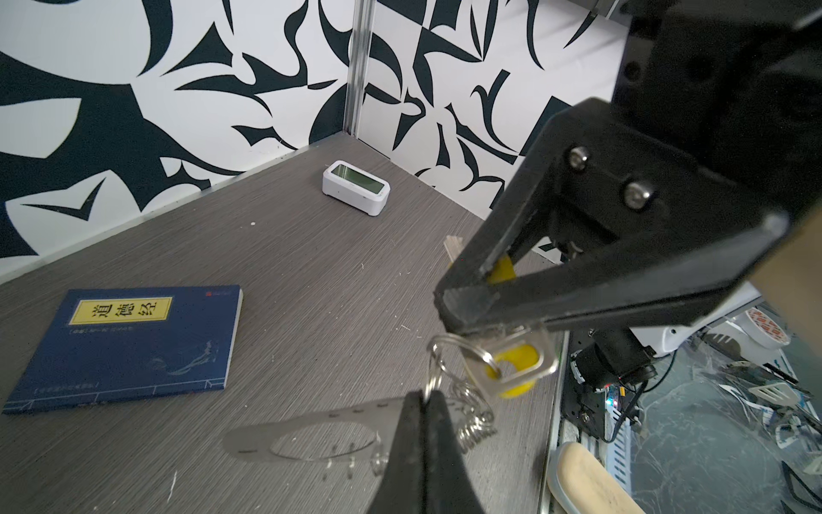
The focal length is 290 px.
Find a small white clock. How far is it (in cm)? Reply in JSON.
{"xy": [349, 184], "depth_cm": 60.6}
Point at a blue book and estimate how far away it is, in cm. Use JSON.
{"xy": [129, 343], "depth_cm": 34.3}
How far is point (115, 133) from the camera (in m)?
0.412
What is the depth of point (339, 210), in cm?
61.8
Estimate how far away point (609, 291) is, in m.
0.076
